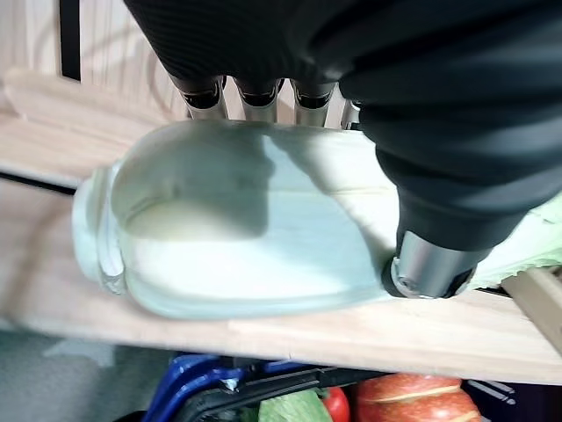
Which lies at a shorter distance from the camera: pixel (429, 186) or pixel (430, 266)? Pixel (429, 186).
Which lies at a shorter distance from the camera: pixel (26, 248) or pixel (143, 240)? Pixel (143, 240).
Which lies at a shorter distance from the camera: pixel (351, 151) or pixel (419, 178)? Pixel (419, 178).
